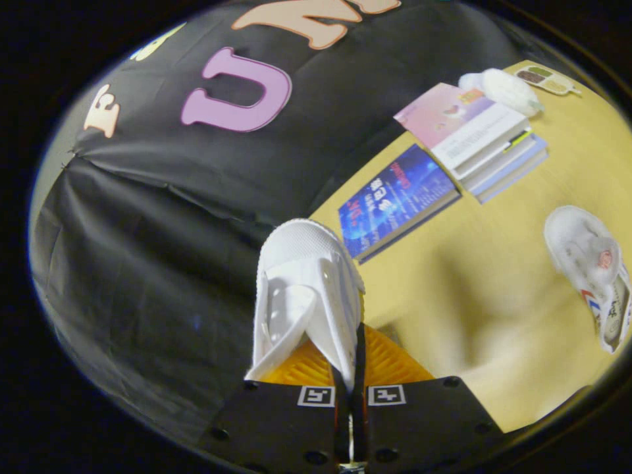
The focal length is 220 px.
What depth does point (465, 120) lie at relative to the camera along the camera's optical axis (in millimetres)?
220

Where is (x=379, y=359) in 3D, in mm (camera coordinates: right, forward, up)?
(29, 88, -70)

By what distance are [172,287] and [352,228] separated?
1.889 ft

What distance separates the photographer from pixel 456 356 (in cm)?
20.0

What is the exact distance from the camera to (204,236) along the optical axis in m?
0.70

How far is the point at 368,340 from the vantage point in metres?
0.11

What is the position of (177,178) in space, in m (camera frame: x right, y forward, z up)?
(-0.522, 0.652, 0.250)

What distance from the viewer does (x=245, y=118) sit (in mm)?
532

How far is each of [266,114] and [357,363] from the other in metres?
0.68

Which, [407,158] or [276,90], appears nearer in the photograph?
[407,158]

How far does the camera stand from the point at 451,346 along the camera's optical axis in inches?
8.42

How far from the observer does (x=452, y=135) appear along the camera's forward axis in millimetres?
235

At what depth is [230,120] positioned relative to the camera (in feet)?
1.75

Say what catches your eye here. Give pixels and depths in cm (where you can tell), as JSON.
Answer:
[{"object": "yellow desk", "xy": [516, 329], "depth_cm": 14.8}, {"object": "small flat palette", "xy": [546, 79]}, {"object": "padded collar", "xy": [305, 289]}, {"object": "blue hardcover book", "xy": [395, 200], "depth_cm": 37.1}]

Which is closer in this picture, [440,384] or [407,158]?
[440,384]

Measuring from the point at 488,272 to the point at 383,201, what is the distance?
0.25 meters

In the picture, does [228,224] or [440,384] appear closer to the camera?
[440,384]

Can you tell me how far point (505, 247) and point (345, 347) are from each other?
268mm
